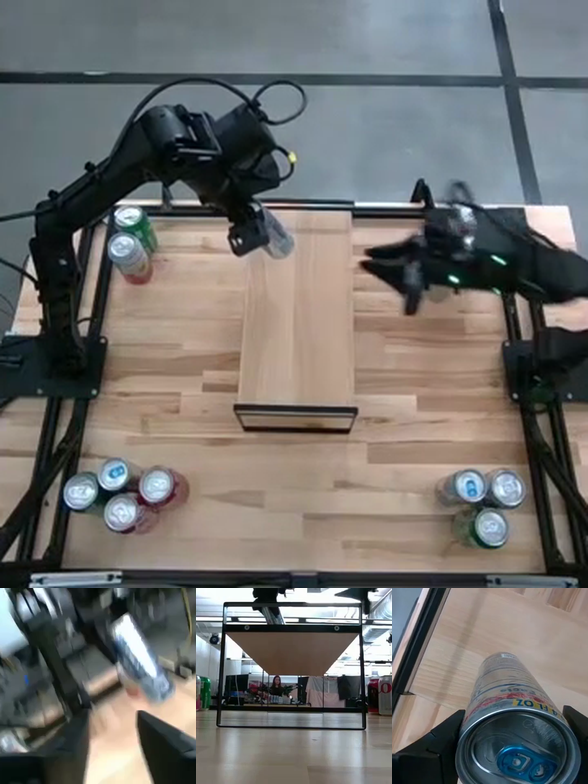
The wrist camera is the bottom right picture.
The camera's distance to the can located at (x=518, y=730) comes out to 0.073 m.
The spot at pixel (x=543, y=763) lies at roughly 0.074 m from the camera.
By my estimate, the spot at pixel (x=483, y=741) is 0.075 m from the camera.
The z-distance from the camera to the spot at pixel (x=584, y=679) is 0.259 m.
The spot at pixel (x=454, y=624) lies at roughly 0.258 m from the camera.
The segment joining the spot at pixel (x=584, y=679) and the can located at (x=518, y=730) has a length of 0.226 m.
